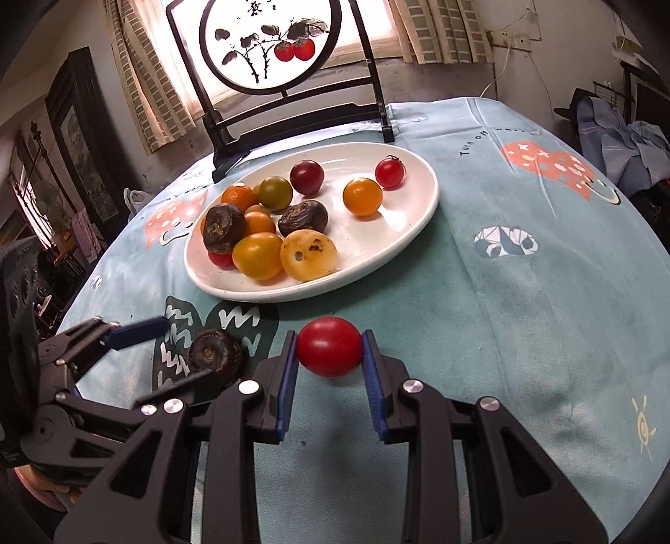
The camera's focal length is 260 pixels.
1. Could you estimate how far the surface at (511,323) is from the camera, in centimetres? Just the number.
12.3
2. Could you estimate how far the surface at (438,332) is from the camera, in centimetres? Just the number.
14.0
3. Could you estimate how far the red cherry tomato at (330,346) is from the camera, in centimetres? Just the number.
10.6
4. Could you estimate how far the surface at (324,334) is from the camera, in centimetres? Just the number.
10.9
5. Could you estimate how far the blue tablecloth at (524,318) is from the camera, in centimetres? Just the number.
11.9
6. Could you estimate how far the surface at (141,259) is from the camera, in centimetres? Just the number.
32.3
